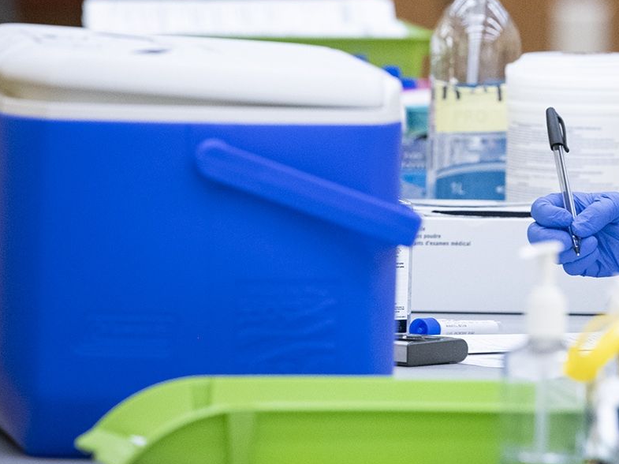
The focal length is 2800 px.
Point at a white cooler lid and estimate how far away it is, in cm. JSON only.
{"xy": [171, 70], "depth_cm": 192.0}
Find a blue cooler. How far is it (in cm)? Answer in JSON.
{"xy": [169, 221], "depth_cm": 193.4}
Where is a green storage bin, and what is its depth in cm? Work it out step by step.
Pixel: (306, 431)
Edge pixels: (76, 443), (497, 431)
Size in the image = sqrt((497 - 76)^2 + (443 - 431)^2) = 421 px
True size: about 27.7 cm
Distance = focal length * true size / size in the image = 2800 * 27.7 / 421 = 184.2 cm
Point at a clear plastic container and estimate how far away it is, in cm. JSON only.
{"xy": [471, 79], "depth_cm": 277.6}
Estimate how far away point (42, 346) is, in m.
1.93
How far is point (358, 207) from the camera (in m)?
1.95
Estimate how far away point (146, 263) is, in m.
1.94
